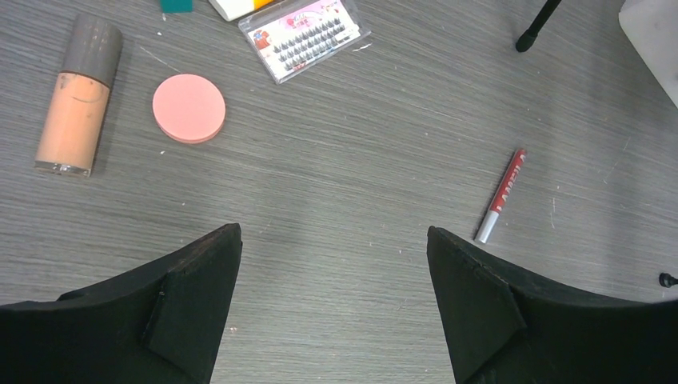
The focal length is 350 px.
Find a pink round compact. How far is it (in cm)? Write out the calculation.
Pixel: (189, 104)
Edges: (189, 74), (189, 143)
Span in pixels = 143 - 74 = 69 px
Physical span ≈ 5.6 cm
Distance from the camera = focal length * physical span / span in pixels = 350 * 5.6 / 69 = 28.4 cm
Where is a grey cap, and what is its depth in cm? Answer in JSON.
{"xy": [95, 44], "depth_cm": 24.8}
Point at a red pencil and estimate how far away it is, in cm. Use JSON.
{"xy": [500, 199], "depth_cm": 39.4}
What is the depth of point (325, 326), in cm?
31.8
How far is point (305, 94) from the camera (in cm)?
33.1
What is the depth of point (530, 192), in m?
0.425
